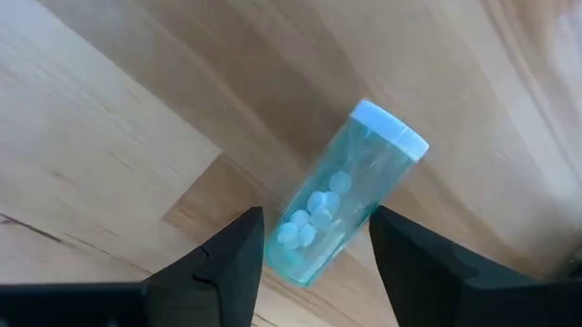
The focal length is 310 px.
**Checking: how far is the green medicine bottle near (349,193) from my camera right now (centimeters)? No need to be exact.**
I'd say 10 centimeters.

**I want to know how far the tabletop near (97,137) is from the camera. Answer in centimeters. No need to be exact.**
Estimated at 9 centimeters.

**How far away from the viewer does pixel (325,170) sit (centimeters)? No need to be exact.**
Estimated at 10 centimeters.

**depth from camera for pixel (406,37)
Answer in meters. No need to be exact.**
Close to 0.10 meters.

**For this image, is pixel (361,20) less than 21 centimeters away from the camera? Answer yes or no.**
Yes.

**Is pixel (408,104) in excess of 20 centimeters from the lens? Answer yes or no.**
No.

